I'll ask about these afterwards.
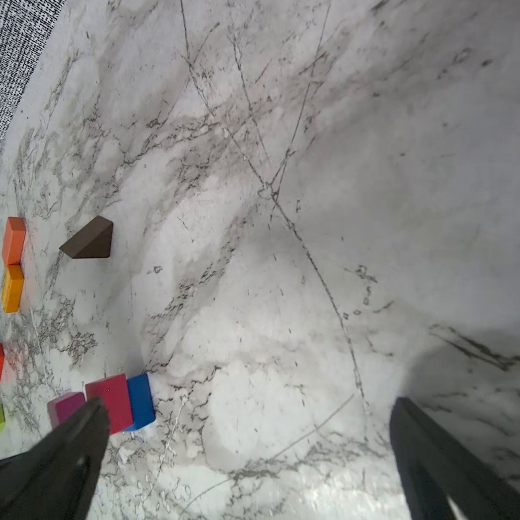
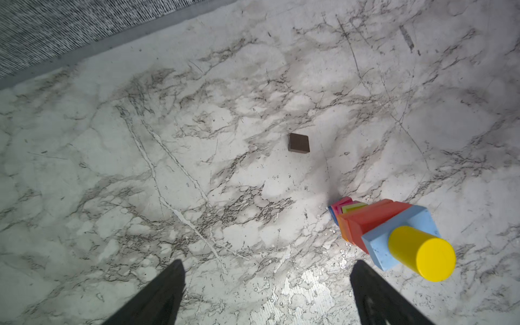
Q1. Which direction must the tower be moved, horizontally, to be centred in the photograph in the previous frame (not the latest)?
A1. Right.

